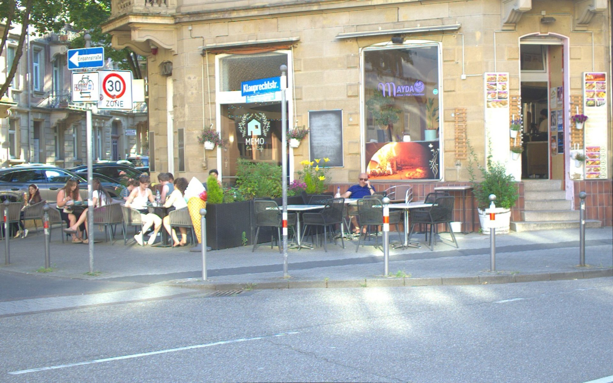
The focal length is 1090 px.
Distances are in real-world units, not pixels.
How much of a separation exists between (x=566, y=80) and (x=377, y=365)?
15.1 metres

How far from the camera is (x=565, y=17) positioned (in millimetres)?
21459

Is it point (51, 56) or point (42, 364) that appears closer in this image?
point (42, 364)

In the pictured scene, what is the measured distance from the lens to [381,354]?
893cm

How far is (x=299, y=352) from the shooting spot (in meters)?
9.28

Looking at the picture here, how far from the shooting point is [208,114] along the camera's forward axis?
2434 centimetres

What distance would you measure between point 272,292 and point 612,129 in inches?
397

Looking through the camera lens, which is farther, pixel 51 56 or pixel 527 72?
pixel 51 56

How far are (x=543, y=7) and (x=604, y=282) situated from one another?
27.3ft

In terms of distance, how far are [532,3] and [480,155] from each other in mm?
3097

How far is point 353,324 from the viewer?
11.0 metres

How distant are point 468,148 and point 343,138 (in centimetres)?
277

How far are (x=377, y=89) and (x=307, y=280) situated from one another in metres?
10.3

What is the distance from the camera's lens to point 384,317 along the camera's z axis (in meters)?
11.4

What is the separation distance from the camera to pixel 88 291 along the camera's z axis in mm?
14491

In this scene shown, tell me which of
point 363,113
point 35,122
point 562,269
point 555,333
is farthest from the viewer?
point 35,122

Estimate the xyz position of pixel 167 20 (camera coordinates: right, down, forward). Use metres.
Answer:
(-3.05, -3.70, 24.39)

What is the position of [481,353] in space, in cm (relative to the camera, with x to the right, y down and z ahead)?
(144, 134, 888)

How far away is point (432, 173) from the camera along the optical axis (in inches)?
864

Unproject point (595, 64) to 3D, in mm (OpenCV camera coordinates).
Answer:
(5744, -2418, 21568)

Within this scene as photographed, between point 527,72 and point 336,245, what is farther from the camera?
point 527,72

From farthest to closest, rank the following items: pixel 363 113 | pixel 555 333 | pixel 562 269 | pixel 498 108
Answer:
pixel 363 113, pixel 498 108, pixel 562 269, pixel 555 333

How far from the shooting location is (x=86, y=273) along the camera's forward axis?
1646 cm
